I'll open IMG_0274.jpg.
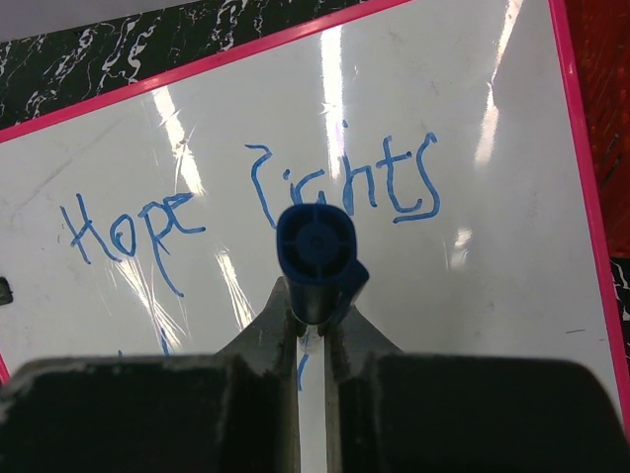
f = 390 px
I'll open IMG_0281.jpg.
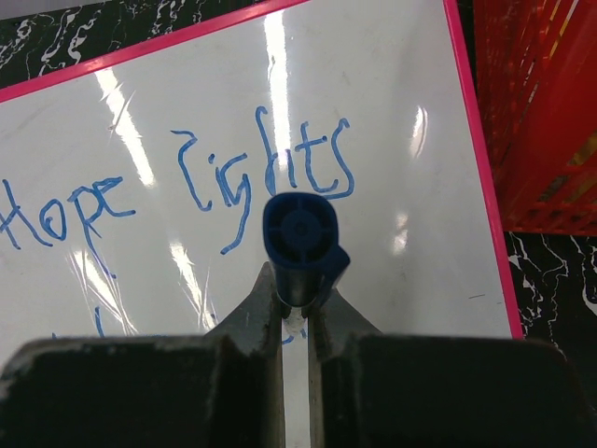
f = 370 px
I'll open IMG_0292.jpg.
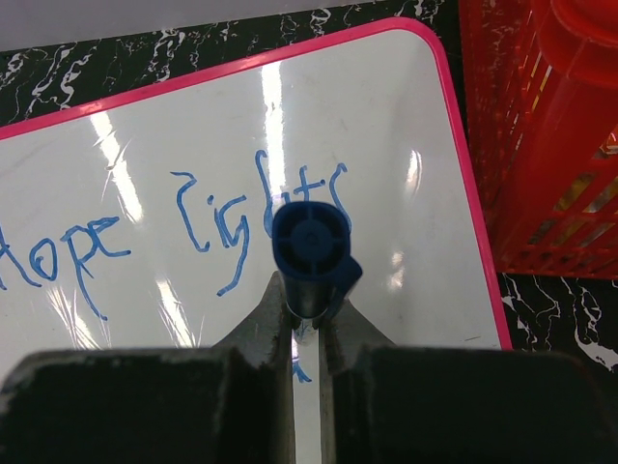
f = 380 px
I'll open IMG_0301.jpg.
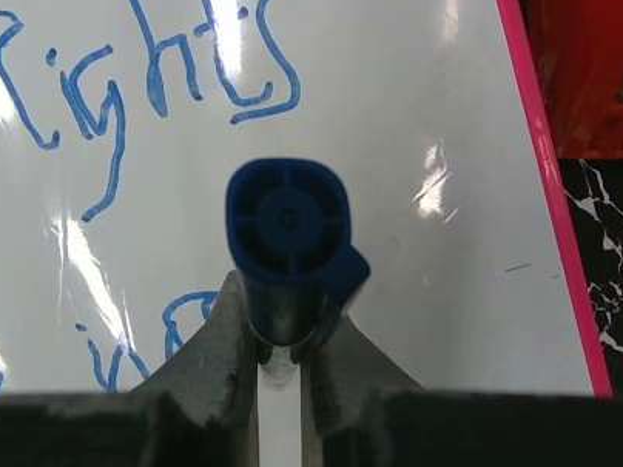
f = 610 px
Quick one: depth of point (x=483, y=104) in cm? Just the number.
18.9
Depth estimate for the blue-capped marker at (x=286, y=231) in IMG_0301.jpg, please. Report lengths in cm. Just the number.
6.7
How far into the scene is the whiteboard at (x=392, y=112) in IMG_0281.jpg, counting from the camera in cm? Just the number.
18.7
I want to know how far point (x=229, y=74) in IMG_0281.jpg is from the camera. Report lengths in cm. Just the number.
18.8
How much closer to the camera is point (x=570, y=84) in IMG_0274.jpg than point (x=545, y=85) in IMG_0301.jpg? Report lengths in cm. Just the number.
7.3
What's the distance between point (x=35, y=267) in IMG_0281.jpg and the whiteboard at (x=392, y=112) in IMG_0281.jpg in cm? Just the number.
21.9
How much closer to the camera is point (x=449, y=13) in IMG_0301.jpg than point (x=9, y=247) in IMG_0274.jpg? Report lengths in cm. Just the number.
4.4
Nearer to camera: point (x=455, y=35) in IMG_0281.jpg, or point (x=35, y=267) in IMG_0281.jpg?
point (x=455, y=35) in IMG_0281.jpg
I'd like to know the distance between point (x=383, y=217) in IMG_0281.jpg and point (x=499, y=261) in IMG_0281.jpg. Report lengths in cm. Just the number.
6.8
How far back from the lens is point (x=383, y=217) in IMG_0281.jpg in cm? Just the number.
19.7
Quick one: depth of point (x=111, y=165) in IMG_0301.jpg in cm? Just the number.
19.1
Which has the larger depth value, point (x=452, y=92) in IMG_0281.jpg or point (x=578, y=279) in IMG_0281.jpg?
point (x=578, y=279) in IMG_0281.jpg
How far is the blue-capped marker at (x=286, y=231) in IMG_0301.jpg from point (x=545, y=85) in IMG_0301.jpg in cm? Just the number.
21.2
